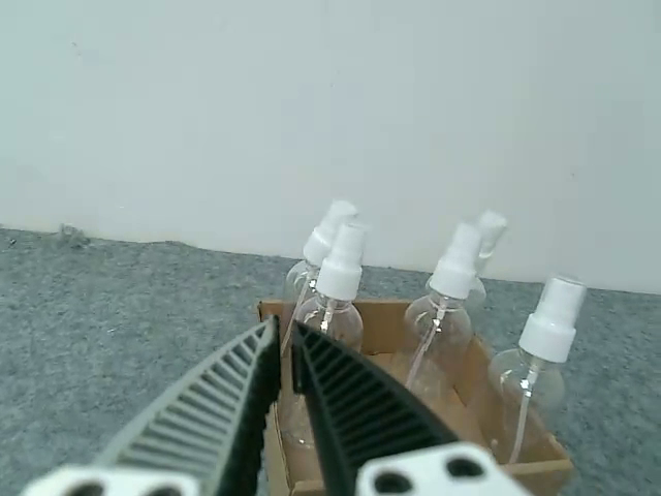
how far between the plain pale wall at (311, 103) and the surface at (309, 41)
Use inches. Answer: approx. 2.1 in
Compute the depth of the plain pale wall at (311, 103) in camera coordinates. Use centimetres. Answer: approx. 43.8 cm
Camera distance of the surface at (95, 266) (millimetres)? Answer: approx. 436 mm
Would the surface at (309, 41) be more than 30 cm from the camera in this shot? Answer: yes
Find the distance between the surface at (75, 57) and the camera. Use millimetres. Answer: approx. 405 mm
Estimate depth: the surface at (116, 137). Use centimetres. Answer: approx. 44.0 cm
